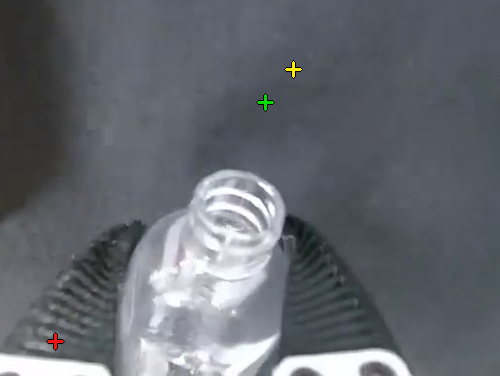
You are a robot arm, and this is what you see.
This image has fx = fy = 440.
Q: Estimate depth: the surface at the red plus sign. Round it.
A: 8 centimetres.
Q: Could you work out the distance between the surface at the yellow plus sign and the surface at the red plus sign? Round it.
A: 9 centimetres.
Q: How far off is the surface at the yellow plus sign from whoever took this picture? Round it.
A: 13 centimetres.
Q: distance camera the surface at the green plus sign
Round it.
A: 13 centimetres.
